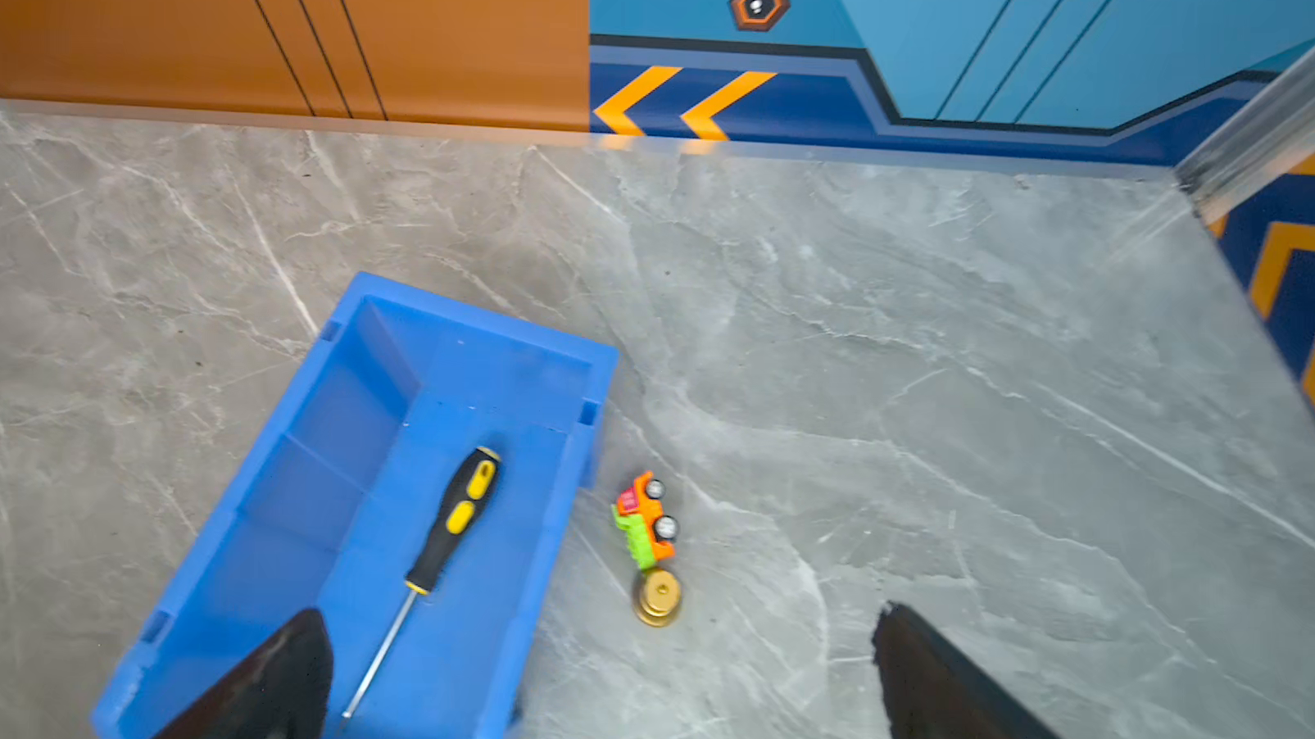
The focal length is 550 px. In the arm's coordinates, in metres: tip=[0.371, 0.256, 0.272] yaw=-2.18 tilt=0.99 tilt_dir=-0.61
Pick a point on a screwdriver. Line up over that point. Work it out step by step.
Screwdriver: pixel (470, 487)
Where the gripper would land: (601, 655)
Offset right in the image ≈ -0.079 m
Offset up in the image ≈ 0.083 m
Image right, in the arm's axes = (cos(yaw), sin(yaw)) = (cos(-2.18), sin(-2.18)) = (-0.572, -0.820)
Image up, in the arm's axes = (-sin(yaw), cos(yaw)) = (0.820, -0.572)
Move = offset right × image right + offset up × image up = -0.079 × (-0.572, -0.820) + 0.083 × (0.820, -0.572) = (0.113, 0.017) m
New position = tip + move = (0.371, 0.256) + (0.113, 0.017) = (0.484, 0.273) m
Length of the move = √(0.113² + 0.017²) = 0.114 m
Lined up already (within 0.02 m)? 0.114 ≥ 0.02, so no
